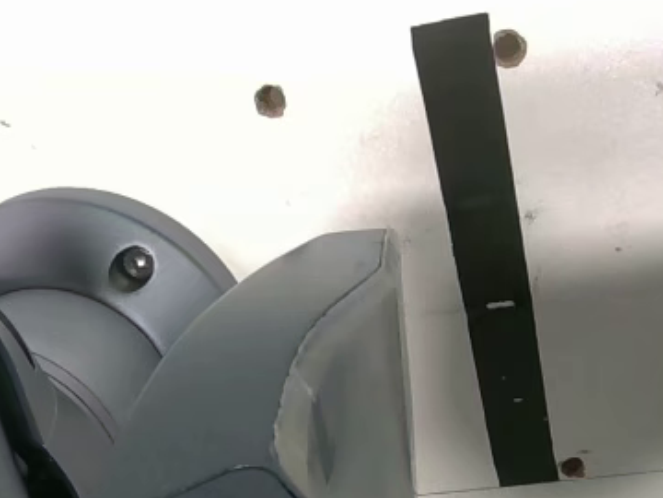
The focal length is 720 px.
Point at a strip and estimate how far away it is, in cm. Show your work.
Pixel: (488, 257)
Edge pixels: (455, 257), (522, 246)
Size in pixels = sqrt((522 - 455)^2 + (257 - 246)^2) = 68 px
Physical size: about 1.9 cm
Distance from the camera = focal length * physical size / size in pixels = 720 * 1.9 / 68 = 20.1 cm
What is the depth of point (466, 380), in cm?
22.7
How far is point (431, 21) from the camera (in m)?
0.181
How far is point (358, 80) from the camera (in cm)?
18.9
